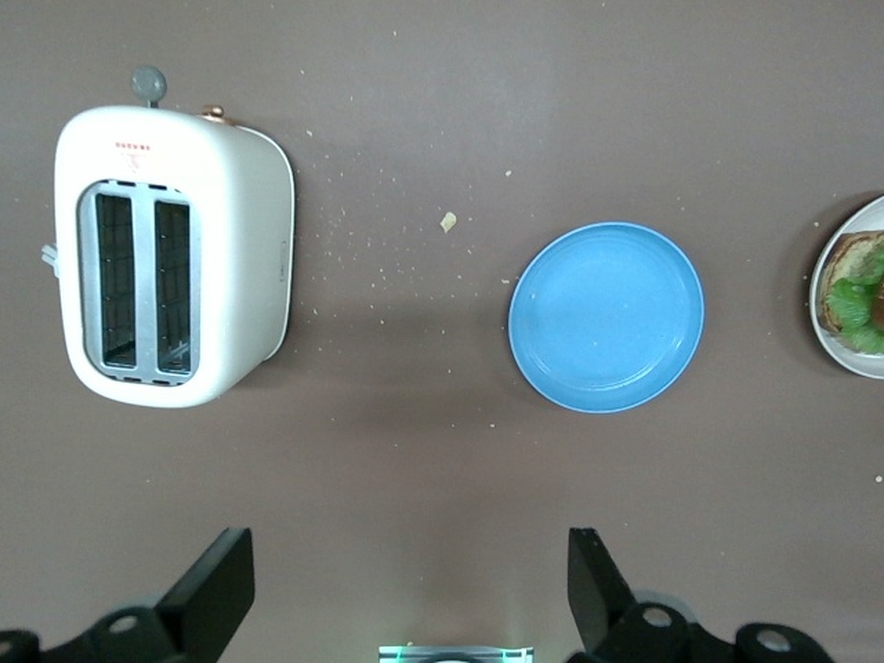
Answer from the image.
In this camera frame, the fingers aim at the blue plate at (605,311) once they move up.
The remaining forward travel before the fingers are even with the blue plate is forty centimetres.
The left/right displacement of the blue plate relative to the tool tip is seventeen centimetres to the right.
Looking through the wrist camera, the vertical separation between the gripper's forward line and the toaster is ten centimetres up.
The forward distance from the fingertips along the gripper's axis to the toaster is twenty-five centimetres.
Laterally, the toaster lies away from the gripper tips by twenty centimetres to the left.
